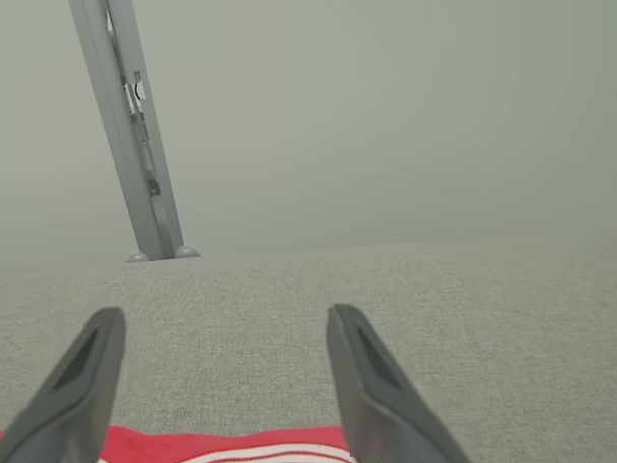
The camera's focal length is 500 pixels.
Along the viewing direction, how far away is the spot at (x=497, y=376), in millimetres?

Around 296 millimetres.

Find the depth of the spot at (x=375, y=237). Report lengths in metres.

Roughly 0.77 metres from the viewpoint.

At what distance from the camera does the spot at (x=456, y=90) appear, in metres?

The camera is 0.67 metres from the spot at (x=456, y=90).

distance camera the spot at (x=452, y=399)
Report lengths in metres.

0.28 metres, roughly.

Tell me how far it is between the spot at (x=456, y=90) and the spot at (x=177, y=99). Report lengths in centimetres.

roughly 36 centimetres

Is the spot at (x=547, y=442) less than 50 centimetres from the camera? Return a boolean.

True

